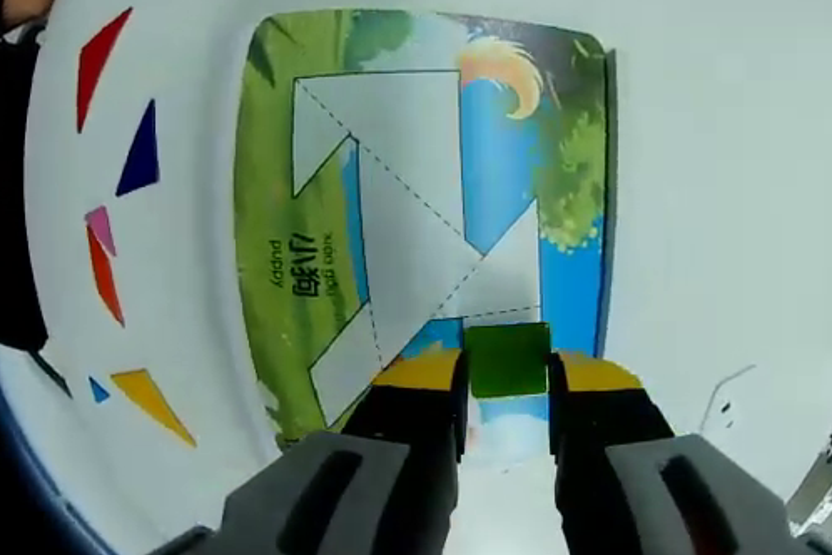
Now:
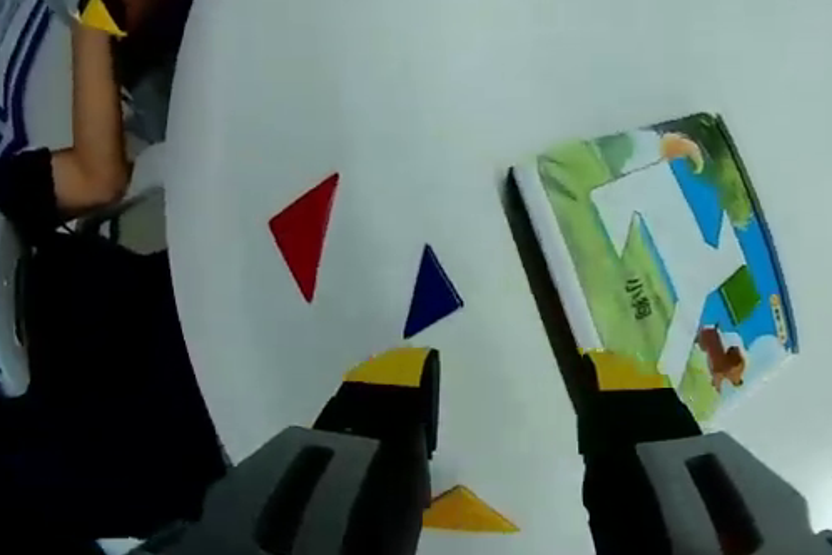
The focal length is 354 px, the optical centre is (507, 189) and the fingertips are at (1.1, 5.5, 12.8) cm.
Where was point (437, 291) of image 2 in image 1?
[146, 158]
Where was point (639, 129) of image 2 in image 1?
[440, 14]
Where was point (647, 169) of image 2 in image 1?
[410, 77]
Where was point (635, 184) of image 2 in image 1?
[374, 93]
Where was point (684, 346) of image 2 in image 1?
[367, 370]
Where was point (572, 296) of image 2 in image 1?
[223, 218]
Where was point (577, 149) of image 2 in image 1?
[324, 17]
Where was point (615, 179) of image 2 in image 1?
[344, 74]
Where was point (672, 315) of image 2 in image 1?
[353, 316]
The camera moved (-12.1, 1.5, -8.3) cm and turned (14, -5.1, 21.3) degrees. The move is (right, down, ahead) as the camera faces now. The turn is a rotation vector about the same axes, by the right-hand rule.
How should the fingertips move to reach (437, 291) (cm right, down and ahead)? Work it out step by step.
Match in image 1: (146, 158)
Lens distortion: too large to triangulate
Depth by eye ≈ 19.9 cm
Right of the camera ≈ -4.1 cm
Down from the camera ≈ 6.0 cm
From the fingertips = (right, down, depth) - fingertips = (-4.1, 6.0, 19.9) - (1.1, 5.5, 12.8) = (-5.2, 0.5, 7.1) cm
Between the fingers? no
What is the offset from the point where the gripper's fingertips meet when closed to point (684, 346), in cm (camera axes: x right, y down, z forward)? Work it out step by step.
Match in image 1: (367, 370)
Lens distortion: too large to triangulate
Depth by eye ≈ 18.3 cm
Right of the camera ≈ 10.9 cm
Down from the camera ≈ 9.7 cm
From the fingertips = (right, down, depth) - fingertips = (10.9, 9.7, 18.3) - (1.1, 5.5, 12.8) = (9.8, 4.2, 5.5) cm
Between the fingers? no
